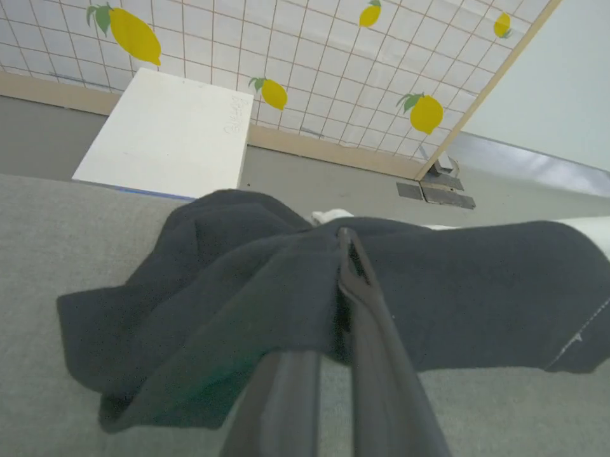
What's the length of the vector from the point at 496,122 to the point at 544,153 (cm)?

about 27.2 centimetres

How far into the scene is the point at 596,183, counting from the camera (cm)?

about 117.2 centimetres

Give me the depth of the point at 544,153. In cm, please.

about 100.1 centimetres

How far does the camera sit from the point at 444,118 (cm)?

about 67.6 centimetres

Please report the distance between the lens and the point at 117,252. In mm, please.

about 179 millimetres

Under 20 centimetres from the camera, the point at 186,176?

no

